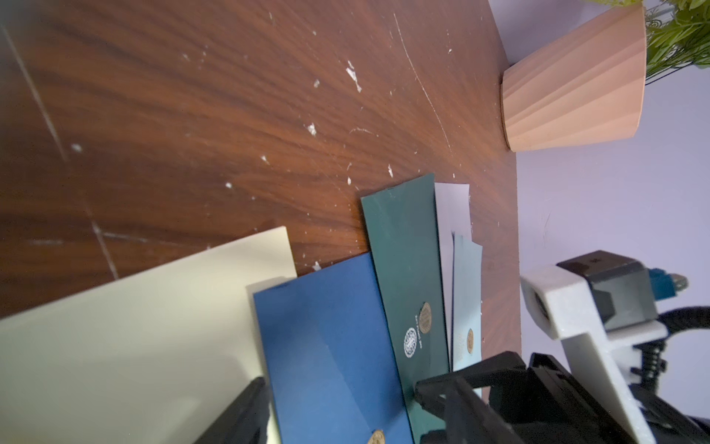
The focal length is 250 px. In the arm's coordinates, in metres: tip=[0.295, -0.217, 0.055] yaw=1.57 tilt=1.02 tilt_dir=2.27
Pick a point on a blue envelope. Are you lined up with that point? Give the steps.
Blue envelope: pixel (326, 345)
Going straight down, the gripper lands at: (303, 364)
Gap right in the picture ≈ 0.014 m
Gap up in the picture ≈ 0.005 m
Picture right, in the arm's axes = (cos(yaw), sin(yaw)) = (cos(1.57), sin(1.57)) = (0.001, 1.000)
Picture up, in the arm's axes = (-sin(yaw), cos(yaw)) = (-1.000, 0.001)
Move = gap right * picture right + gap up * picture up = 0.014 * (0.001, 1.000) + 0.005 * (-1.000, 0.001) = (-0.005, 0.014) m
Goal = tip + move = (0.295, -0.217) + (-0.005, 0.014) = (0.290, -0.203) m
Distance to move = sqrt((-0.005)^2 + 0.014^2) = 0.015 m
Lined up (within 0.02 m)? 0.015 < 0.02, so yes
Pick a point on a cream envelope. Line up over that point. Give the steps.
Cream envelope: pixel (134, 345)
Going straight down, the gripper lands at: (303, 364)
Gap right in the picture ≈ -0.060 m
Gap up in the picture ≈ 0.021 m
Picture right, in the arm's axes = (cos(yaw), sin(yaw)) = (cos(1.57), sin(1.57)) = (0.001, 1.000)
Picture up, in the arm's axes = (-sin(yaw), cos(yaw)) = (-1.000, 0.001)
Move = gap right * picture right + gap up * picture up = -0.060 * (0.001, 1.000) + 0.021 * (-1.000, 0.001) = (-0.021, -0.060) m
Goal = tip + move = (0.295, -0.217) + (-0.021, -0.060) = (0.274, -0.277) m
Distance to move = sqrt((-0.021)^2 + (-0.060)^2) = 0.064 m
Lined up to begin with (within 0.02 m)? 0.064 >= 0.02, so no
